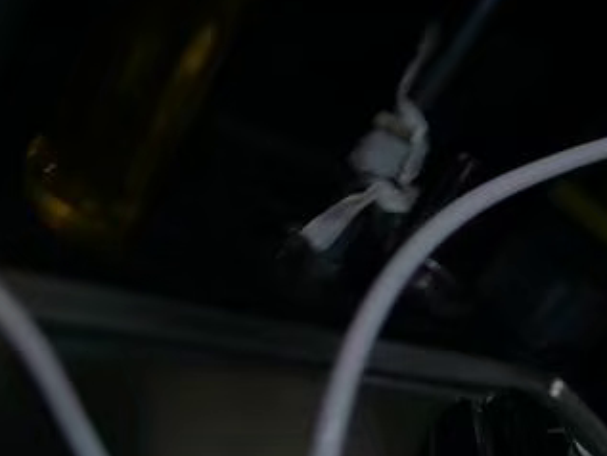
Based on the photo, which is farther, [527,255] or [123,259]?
[527,255]

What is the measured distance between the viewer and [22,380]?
36.2 cm

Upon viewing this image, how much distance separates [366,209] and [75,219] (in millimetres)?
163

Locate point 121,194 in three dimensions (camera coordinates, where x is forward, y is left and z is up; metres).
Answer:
(0.416, 0.091, 0.016)

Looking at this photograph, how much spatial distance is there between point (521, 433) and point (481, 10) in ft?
1.286

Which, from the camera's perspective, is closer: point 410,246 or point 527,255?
point 410,246

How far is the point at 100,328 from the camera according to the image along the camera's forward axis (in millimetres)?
395

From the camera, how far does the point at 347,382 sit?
0.298 m

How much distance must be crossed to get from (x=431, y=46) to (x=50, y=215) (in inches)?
9.16

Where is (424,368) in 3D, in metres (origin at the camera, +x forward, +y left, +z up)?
(0.536, -0.084, -0.098)

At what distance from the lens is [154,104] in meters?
0.390

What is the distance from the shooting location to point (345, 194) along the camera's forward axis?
47.6 cm

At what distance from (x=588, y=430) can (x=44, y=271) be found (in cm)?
44.9

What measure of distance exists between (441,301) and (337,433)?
0.304 metres

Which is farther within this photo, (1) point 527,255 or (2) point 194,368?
(1) point 527,255

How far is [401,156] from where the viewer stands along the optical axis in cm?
47.1

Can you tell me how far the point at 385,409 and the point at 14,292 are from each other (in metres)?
0.254

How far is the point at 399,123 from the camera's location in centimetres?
47.0

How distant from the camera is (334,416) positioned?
29.2 centimetres

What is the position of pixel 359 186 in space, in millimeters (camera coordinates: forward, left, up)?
(477, -34, 25)

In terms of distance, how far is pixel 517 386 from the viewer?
1.994ft
